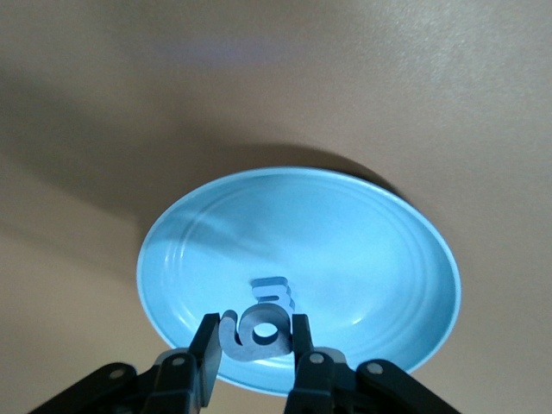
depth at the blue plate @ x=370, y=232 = 19.4 cm
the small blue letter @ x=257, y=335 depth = 16.5 cm
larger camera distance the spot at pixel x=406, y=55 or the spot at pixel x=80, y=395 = The spot at pixel x=406, y=55
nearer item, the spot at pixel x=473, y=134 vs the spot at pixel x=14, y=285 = The spot at pixel x=473, y=134
